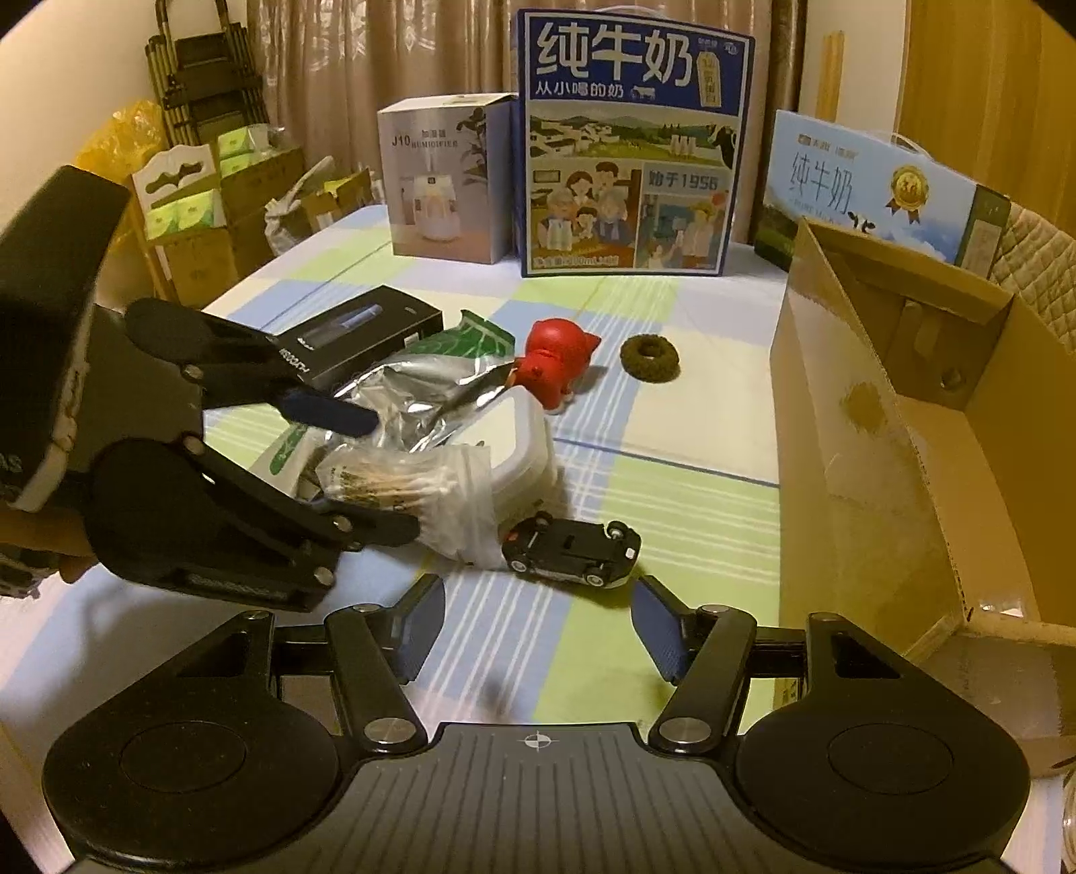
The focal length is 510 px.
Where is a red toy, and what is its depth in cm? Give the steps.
Location: (558, 353)
Opposite edges: (525, 346), (578, 376)
Size in pixels = √((578 − 525)² + (376 − 346)²) = 61 px
Real size ≈ 4.1 cm
Depth = focal length × real size / size in pixels = 510 × 4.1 / 61 = 34.3 cm
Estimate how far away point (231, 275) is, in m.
1.001
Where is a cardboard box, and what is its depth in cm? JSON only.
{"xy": [446, 150], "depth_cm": 43.0}
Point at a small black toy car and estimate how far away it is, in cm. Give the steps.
Location: (547, 547)
Opposite edges: (504, 541), (636, 557)
Size in pixels = √((636 − 504)² + (557 − 541)²) = 133 px
Real size ≈ 6.1 cm
Depth = focal length × real size / size in pixels = 510 × 6.1 / 133 = 23.4 cm
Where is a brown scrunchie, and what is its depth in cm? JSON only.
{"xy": [647, 356], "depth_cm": 37.6}
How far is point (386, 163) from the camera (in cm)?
46.0
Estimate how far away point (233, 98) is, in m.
1.238
